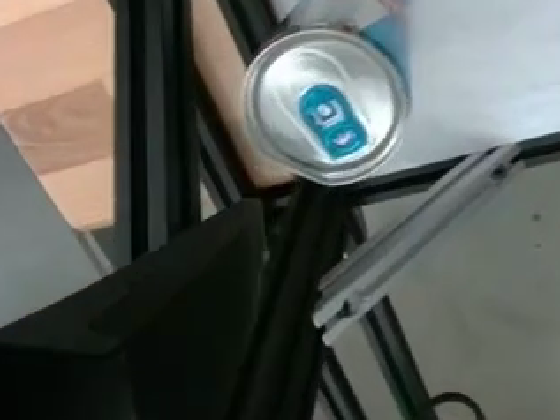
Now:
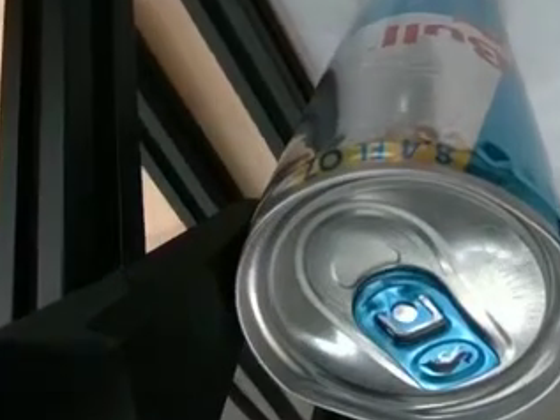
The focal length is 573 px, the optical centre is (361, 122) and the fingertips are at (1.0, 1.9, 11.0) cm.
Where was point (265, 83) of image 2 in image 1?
[249, 22]
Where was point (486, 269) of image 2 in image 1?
[374, 97]
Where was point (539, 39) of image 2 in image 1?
[433, 17]
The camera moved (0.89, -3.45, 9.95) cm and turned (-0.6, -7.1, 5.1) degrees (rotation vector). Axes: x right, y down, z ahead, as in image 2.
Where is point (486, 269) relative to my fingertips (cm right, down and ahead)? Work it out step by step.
Match in image 1: (374, 97)
Lens distortion: small
Corrected for the turn = (374, 97) rotated by (0.6, 7.1, -5.1) degrees = (443, 86)
Disparity in y = 86 - 269 = -183 px
Pixels from centre = 86 - 122 = -36 px
Depth = (focal length * move down - pixels from centre * move ahead) / disparity = (573 * (-3.45) - (-36) * 9.95) / (-183) = (-1976.85 - (-358.2)) / (-183) = -1618.65 / (-183) = 8.8 cm
Right of the camera = (x - centre x) * depth / focal length = (486 - 361) * 8.8 / 573 = 1.9 cm
Down from the camera = (y - centre y) * depth / focal length = (269 - 122) * 8.8 / 573 = 2.3 cm
From the fingertips = (right, down, depth) - fingertips = (1.9, 2.3, 8.8) - (1.0, 1.9, 11.0) = (0.9, 0.4, -2.2) cm
Is that point where the fingertips would close? yes
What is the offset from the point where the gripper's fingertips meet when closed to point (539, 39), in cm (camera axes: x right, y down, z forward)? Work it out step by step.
Match in image 1: (433, 17)
Lens distortion: small
Corrected for the turn = (433, 17) rotated by (0.6, 7.1, -5.1) degrees = (497, -1)
Disparity in x = 497 - 539 = -42 px
Pixels from centre = 497 - 361 = 136 px
Depth = (focal length * move right - pixels from centre * move ahead) / disparity = (573 * 0.89 - 136 * 9.95) / (-42) = (509.97 - 1353.2) / (-42) = -843.23 / (-42) = 20.1 cm
Right of the camera = (x - centre x) * depth / focal length = (539 - 361) * 20.1 / 573 = 6.2 cm
Down from the camera = (y - centre y) * depth / focal length = (39 - 122) * 20.1 / 573 = -2.9 cm
From the fingertips = (right, down, depth) - fingertips = (6.2, -2.9, 20.1) - (1.0, 1.9, 11.0) = (5.2, -4.8, 9.1) cm
Is that point where the fingertips would close? no
